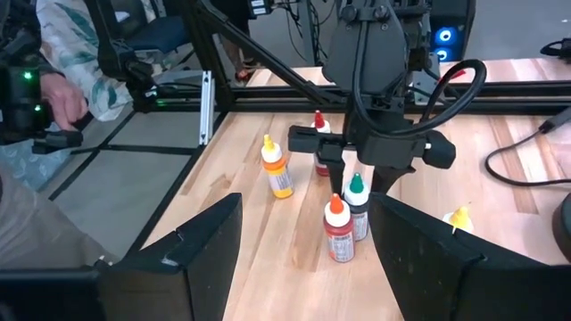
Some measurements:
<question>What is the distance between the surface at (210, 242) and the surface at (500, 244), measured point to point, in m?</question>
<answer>approximately 0.403 m</answer>
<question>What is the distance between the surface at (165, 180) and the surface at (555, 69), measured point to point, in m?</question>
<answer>approximately 1.799 m</answer>
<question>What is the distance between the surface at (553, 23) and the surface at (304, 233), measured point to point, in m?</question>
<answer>approximately 2.912 m</answer>
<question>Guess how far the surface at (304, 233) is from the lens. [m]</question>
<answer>approximately 0.415 m</answer>
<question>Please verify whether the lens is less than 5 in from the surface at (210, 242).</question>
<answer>yep</answer>
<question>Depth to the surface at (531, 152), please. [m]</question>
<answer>approximately 0.430 m</answer>
